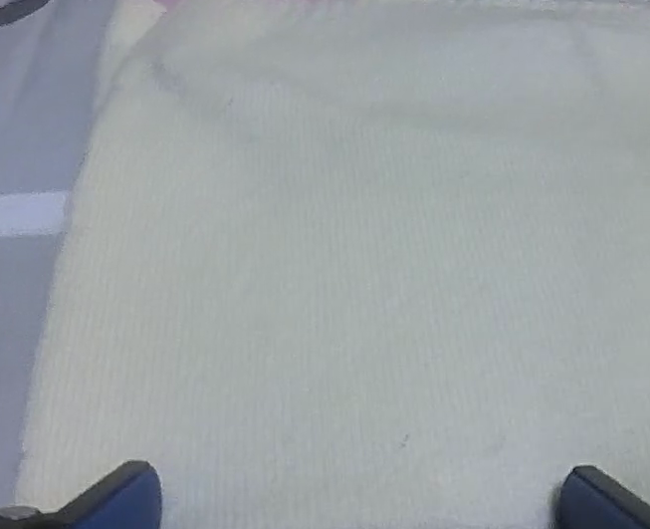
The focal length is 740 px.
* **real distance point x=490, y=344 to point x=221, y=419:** 66 mm
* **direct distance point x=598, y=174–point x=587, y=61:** 88 mm
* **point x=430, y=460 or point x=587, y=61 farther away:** point x=587, y=61
